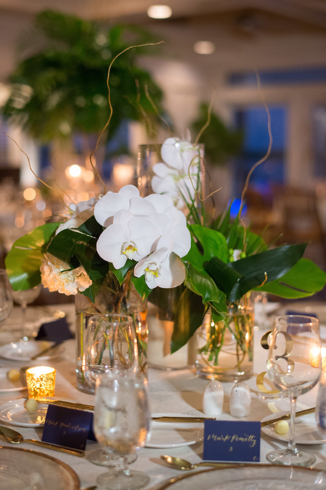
### What distance separates the wine glass located at <108, 359> from the camera (cm)?
126

### What distance separates the gold spoon located at <188, 464> from the camera (cm)?
112

### What distance separates the tall glass vase located at <170, 297> from the camera (cm)?
145

### What distance separates the glass cylinder vase located at <109, 305> from the camera (cm)?
135

### What distance separates the white plate located at <300, 429> from the camera (cm)?
123

### Quick check: width of the wine glass located at <108, 359> (cm)?
8

### The wine glass located at <108, 359> — how long is it (cm)?
24

